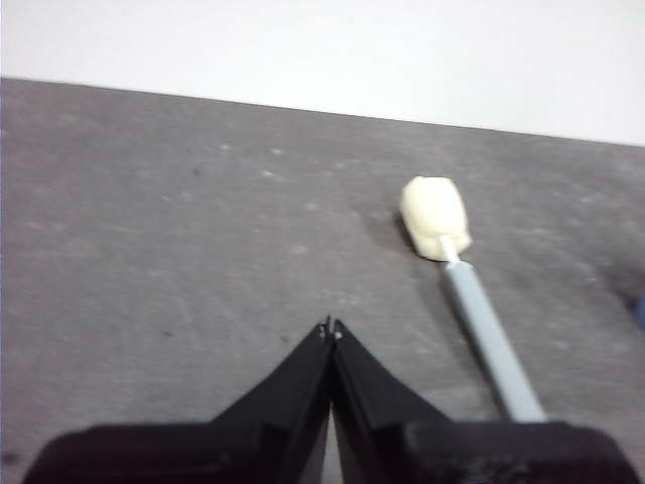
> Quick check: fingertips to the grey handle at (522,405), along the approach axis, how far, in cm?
About 10.0cm.
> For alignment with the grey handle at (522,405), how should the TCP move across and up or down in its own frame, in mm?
Right by 111mm / down by 109mm.
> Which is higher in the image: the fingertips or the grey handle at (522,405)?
The fingertips.
